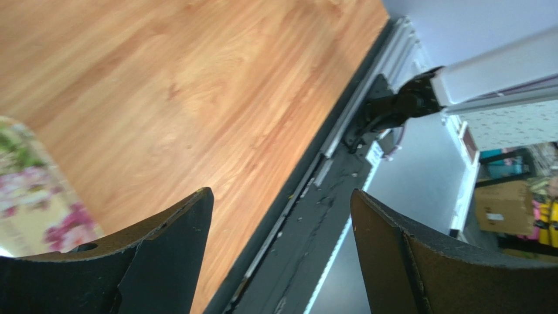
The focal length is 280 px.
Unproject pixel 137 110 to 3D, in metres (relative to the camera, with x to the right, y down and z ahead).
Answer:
(-0.161, -0.054, 0.311)

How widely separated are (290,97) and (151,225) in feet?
1.25

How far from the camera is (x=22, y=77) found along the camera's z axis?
25.3 centimetres

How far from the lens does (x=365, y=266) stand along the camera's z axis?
122 millimetres

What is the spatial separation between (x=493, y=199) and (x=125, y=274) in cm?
376.7

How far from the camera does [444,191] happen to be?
0.78 m

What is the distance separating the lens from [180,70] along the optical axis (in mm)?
343

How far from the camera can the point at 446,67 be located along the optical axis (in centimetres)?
42.7

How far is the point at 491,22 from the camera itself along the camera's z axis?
620 mm

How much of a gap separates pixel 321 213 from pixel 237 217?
0.16 m

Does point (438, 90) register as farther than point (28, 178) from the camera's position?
Yes

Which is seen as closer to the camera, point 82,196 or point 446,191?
point 82,196

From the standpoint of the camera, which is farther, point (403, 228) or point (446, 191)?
point (446, 191)

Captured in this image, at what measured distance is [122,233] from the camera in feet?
0.28

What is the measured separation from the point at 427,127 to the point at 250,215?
1.854ft

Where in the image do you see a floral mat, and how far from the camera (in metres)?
[32, 196], 0.251 metres

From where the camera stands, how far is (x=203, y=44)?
0.36 meters

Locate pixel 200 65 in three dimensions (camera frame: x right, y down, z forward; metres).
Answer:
(-0.105, -0.120, 0.358)
